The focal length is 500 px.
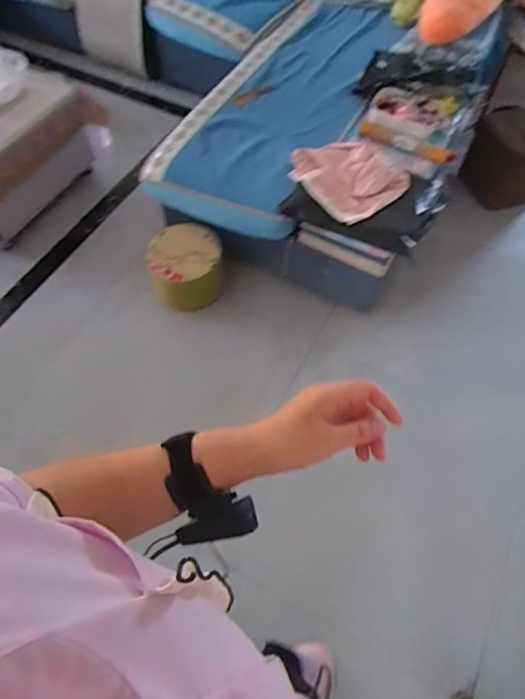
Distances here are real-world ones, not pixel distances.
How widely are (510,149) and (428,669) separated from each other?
212.3cm

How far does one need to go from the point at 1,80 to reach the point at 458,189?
2070 millimetres

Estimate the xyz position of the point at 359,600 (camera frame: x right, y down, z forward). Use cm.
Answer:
(29.8, 76.8, 152.3)

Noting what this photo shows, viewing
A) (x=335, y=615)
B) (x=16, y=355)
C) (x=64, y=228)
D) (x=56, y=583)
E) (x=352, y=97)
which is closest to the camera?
(x=56, y=583)

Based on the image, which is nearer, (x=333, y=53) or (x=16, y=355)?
(x=16, y=355)

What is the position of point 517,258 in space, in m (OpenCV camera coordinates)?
(1.065, -0.379, 2.082)

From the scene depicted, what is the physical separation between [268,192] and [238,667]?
5.464ft

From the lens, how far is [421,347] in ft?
6.33

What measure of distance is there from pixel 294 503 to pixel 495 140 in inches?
74.70

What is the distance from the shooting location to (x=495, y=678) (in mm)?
1301

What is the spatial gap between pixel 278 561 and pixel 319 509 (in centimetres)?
22.7

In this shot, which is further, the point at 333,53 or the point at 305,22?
the point at 305,22

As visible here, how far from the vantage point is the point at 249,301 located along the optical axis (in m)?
1.95

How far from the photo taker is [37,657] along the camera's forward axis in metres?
0.20

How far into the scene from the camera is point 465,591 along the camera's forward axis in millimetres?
1490

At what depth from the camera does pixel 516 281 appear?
2.03 meters

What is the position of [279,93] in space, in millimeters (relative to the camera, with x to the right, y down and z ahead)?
(70, -1061, 2062)

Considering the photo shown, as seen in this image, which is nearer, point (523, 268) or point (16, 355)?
point (16, 355)

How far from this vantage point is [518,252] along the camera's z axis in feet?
6.89

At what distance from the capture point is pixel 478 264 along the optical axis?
205.3 cm

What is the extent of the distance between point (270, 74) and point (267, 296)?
39.44 inches

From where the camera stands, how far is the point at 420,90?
5.918 ft

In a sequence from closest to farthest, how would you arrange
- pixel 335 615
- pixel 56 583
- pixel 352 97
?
pixel 56 583
pixel 335 615
pixel 352 97
